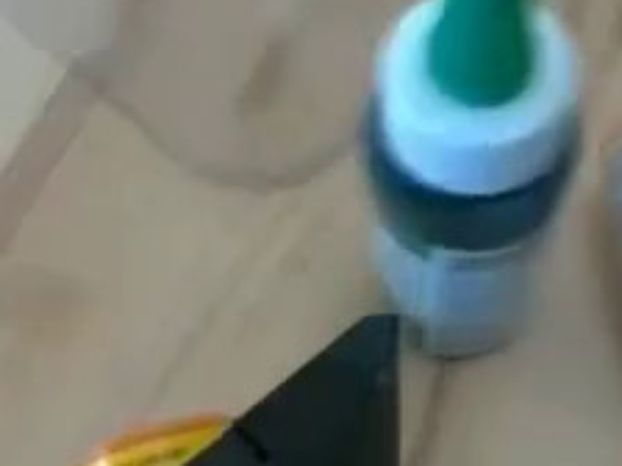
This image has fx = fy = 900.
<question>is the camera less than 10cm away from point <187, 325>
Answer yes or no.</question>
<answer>No.</answer>
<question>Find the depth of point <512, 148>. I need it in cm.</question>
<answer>12.7cm.</answer>
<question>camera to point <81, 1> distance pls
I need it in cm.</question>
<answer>25.0cm.</answer>
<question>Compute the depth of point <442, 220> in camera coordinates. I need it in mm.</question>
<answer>144mm.</answer>
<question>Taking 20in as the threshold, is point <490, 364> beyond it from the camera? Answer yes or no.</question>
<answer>No.</answer>
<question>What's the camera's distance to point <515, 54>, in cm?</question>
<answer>12.0cm.</answer>
